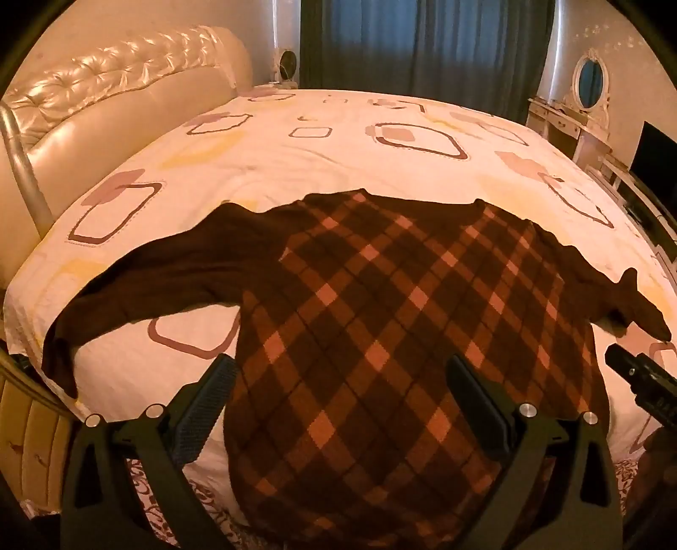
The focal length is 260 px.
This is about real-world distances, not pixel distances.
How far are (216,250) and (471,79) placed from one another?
309.5 cm

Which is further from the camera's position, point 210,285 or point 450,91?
point 450,91

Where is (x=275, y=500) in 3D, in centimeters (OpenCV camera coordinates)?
(-4.6, 14.9, 12.8)

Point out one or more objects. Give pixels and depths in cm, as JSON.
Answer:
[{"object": "sweater", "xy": [381, 305], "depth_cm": 23.5}, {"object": "bed", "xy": [296, 157], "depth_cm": 47.9}]

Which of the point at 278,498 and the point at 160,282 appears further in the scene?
the point at 160,282

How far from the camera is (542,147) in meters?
0.811

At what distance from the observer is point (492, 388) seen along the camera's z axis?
0.077 metres

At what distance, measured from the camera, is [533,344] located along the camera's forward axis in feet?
0.673

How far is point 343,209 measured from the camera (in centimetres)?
33.2

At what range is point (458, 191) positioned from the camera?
404mm

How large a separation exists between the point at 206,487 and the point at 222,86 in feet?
5.292

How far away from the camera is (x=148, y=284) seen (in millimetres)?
242

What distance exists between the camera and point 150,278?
24.8 centimetres

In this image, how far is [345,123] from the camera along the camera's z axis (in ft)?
2.175

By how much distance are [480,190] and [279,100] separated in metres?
1.071

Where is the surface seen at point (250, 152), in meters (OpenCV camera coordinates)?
(-0.208, -0.300, 0.511)

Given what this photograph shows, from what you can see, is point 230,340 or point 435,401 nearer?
point 435,401

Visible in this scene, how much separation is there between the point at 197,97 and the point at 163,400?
4.361 ft
